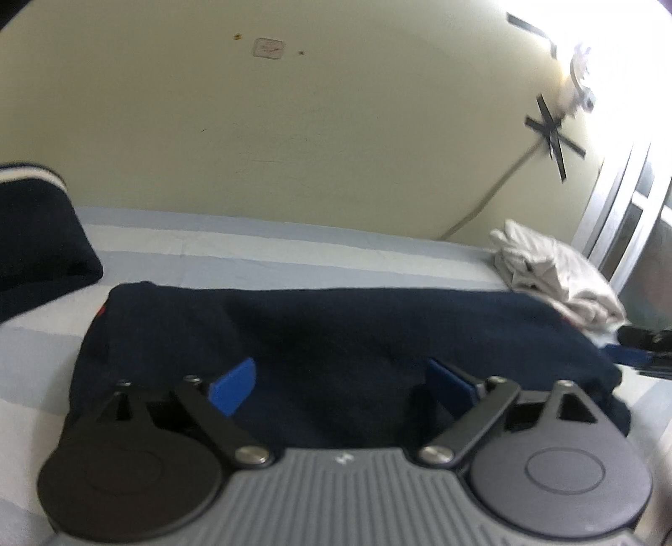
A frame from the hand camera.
What distance is point (305, 90) from the camera at?
A. 0.345 m B. 0.245 m C. 0.174 m D. 0.123 m

A

How far does point (518, 101) lie from the point of view of this shot?
A. 0.764 m B. 0.419 m

B

Checking: how far is point (187, 144) from point (518, 101)?
A. 0.530 m B. 0.821 m

A

Next: point (308, 22) or point (202, 515), which is closer to the camera?
A. point (202, 515) B. point (308, 22)

A

Report the depth value at point (337, 269).
A. 0.212 m B. 0.323 m

B

Point (337, 269) is how far from point (440, 453)?
A. 0.270 m B. 0.442 m

A

Would point (187, 144) be farther from the viewpoint than point (440, 453)?
A. Yes B. No

A

